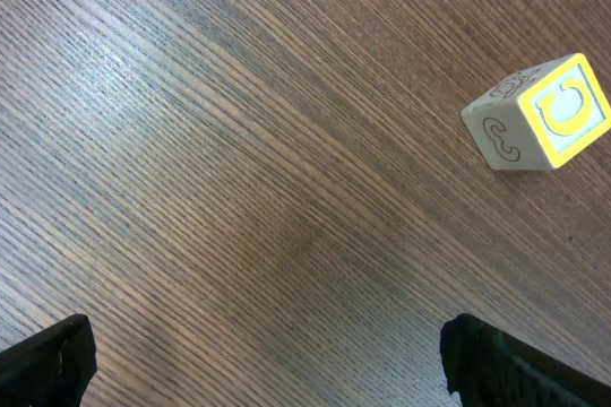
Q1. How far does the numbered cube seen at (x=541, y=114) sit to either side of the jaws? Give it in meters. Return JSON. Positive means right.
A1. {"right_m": 0.093}

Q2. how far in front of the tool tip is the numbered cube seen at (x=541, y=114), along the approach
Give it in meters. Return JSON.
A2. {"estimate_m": 0.057}

